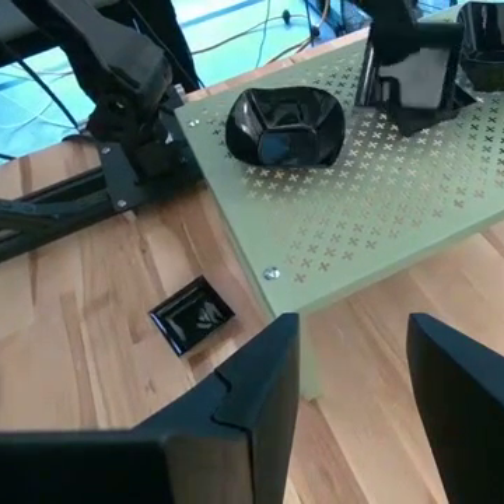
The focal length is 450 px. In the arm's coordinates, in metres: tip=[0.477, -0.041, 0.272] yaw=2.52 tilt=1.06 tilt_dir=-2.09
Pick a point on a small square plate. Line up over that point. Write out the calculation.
Small square plate: at (193, 312)
Where the gripper would land: below the image
Gap right in the image: about -0.173 m
Gap up in the image: about 0.173 m
Image right, in the arm's axes = (cos(yaw), sin(yaw)) = (cos(2.52), sin(2.52)) = (-0.813, 0.582)
Image up, in the arm's axes = (-sin(yaw), cos(yaw)) = (-0.582, -0.813)
Move = gap right * image right + gap up * image up = -0.173 * (-0.813, 0.582) + 0.173 * (-0.582, -0.813) = (0.040, -0.241) m
New position = tip + move = (0.477, -0.041) + (0.040, -0.241) = (0.517, -0.282) m
Length of the move = sqrt(0.040^2 + (-0.241)^2) = 0.244 m
Lined up to begin with (within 0.02 m)? 0.244 >= 0.02, so no
